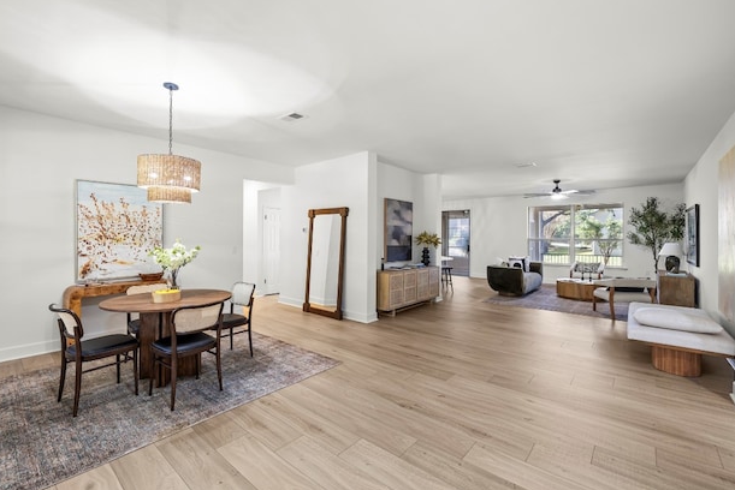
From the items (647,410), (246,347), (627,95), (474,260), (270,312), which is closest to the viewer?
(647,410)

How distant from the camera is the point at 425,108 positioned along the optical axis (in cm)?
346

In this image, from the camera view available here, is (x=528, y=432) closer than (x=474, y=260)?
Yes

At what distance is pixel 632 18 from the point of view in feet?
6.63

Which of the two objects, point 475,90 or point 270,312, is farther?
point 270,312

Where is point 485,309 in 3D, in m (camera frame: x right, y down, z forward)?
(2.27, 1.24, 6.30)

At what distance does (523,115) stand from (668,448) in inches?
125

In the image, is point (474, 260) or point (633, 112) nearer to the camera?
point (633, 112)

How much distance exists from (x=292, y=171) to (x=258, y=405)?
15.4 ft

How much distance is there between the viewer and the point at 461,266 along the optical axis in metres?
11.7

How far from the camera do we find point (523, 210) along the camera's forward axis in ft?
33.0

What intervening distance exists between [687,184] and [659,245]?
1.47 m

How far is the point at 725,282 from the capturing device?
11.1 feet

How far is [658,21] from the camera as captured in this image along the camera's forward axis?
203cm

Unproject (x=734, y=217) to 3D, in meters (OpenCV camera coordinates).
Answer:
(3.50, -0.26, 3.10)

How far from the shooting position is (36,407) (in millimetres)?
2590

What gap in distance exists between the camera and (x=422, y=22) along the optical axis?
206 centimetres

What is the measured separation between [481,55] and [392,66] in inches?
26.7

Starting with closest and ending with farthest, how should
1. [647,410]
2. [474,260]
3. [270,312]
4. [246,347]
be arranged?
1. [647,410]
2. [246,347]
3. [270,312]
4. [474,260]

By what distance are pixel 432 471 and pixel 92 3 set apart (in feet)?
11.2

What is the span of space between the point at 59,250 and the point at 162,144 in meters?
1.84

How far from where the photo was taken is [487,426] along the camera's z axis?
7.73 ft

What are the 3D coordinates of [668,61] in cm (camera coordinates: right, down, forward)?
(234, -143, 252)
